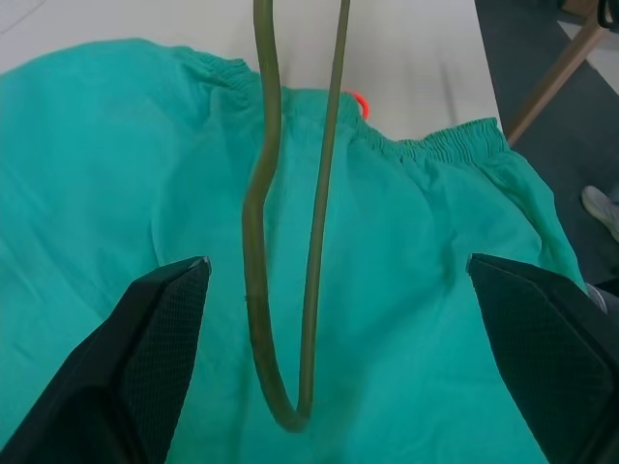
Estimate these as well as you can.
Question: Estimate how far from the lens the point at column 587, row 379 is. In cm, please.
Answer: 6 centimeters

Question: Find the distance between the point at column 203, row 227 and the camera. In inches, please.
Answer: 7 inches

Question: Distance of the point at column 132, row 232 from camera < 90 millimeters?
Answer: no

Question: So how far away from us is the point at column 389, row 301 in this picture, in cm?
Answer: 18 centimeters

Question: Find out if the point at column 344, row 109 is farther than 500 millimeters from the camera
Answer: no

